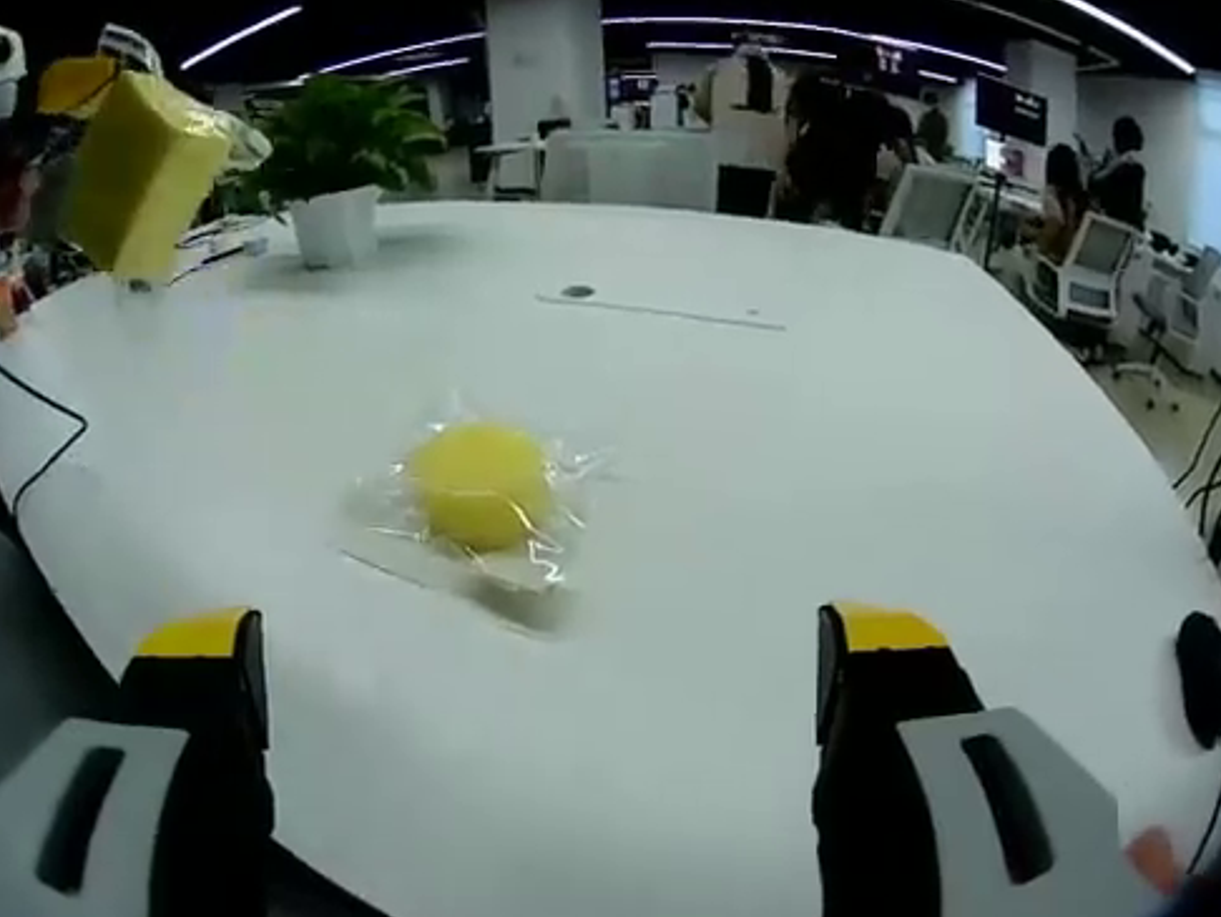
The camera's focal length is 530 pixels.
> Edge to edge, how wide is the round yellow silicone block near (x=476, y=473)?
It measures about 6.9 cm.
> Need to know the nearer one: the round yellow silicone block near (x=476, y=473) or the pale yellow silicone block near (x=151, y=151).
The pale yellow silicone block is closer to the camera.
> What's the depth to the potted plant near (x=352, y=139)?
Approximately 71.8 cm.
